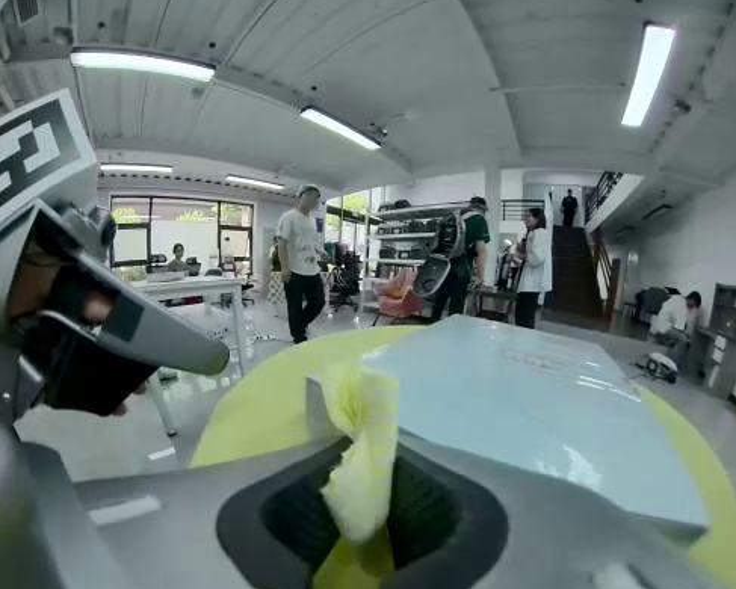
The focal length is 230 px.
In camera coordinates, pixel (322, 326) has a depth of 125 inches.
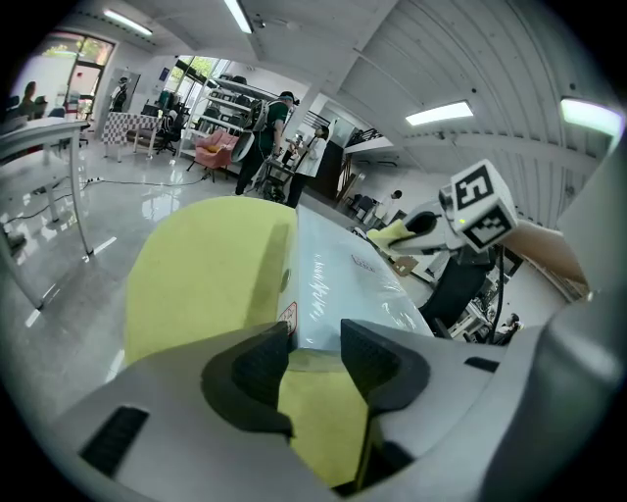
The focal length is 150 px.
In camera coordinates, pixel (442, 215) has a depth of 7 inches.
